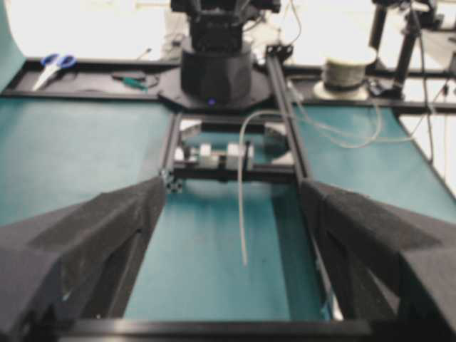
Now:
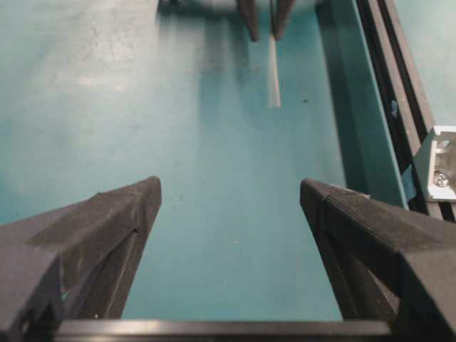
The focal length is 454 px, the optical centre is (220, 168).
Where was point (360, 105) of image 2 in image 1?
[299, 265]
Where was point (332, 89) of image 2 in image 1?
[281, 254]
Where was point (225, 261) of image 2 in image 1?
out of view
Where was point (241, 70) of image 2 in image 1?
[220, 240]
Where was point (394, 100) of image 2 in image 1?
[316, 261]
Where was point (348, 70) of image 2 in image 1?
[292, 241]
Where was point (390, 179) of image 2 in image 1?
[319, 313]
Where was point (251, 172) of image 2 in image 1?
[226, 309]
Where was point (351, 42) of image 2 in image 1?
[294, 222]
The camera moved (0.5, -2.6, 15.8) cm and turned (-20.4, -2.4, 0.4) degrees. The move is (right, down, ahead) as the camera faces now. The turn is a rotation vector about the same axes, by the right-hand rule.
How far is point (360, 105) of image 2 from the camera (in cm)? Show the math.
Match in image 1: (299, 265)
Lens distortion: small
Corrected for the turn = (299, 265) rotated by (20.4, 2.4, -0.4) degrees = (318, 101)
Disparity in x = 318 - 360 = -42 px
Pixels from centre = 318 - 220 = 98 px
Depth = (focal length * move right - pixels from centre * move ahead) / disparity = (454 * 0.5 - 98 * 15.8) / (-42) = (227 - 1548.4) / (-42) = -1321.4 / (-42) = 31.5 cm
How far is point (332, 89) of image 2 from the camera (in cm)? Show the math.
Match in image 1: (281, 254)
Lens distortion: small
Corrected for the turn = (281, 254) rotated by (20.4, 2.4, -0.4) degrees = (300, 90)
Disparity in x = 300 - 332 = -32 px
Pixels from centre = 300 - 220 = 80 px
Depth = (focal length * move right - pixels from centre * move ahead) / disparity = (454 * 0.5 - 80 * 15.8) / (-32) = (227 - 1264) / (-32) = -1037 / (-32) = 32.4 cm
